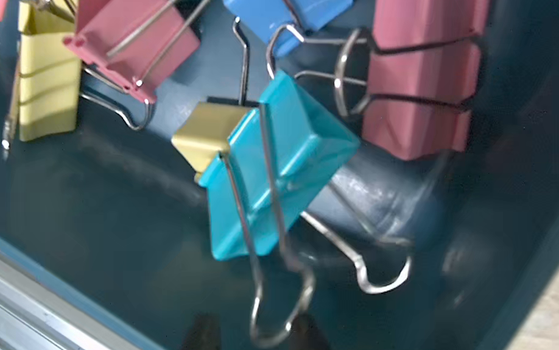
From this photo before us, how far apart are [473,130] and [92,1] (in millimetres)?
133

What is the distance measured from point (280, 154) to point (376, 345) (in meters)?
0.065

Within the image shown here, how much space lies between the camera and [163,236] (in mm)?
168

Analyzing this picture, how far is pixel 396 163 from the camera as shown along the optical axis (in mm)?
160

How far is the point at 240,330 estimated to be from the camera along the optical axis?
14.7 centimetres

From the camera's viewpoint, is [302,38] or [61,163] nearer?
[302,38]

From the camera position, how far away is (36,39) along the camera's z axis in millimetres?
156

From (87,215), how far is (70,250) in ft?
0.060

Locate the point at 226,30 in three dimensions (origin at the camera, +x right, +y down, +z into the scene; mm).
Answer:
(-22, -56, 163)

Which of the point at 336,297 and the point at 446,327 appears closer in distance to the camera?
the point at 446,327

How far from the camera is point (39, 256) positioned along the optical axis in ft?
0.469

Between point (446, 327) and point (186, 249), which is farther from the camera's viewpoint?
point (186, 249)

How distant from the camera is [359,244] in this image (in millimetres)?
173

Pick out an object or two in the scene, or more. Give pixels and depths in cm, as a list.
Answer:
- teal clip [281, 166]: 12.8 cm

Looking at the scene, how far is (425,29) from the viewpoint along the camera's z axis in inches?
4.77

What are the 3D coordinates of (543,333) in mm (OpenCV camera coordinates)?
(96, 52, 167)

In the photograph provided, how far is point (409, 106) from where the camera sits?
0.129 m

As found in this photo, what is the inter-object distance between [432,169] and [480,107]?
27 millimetres
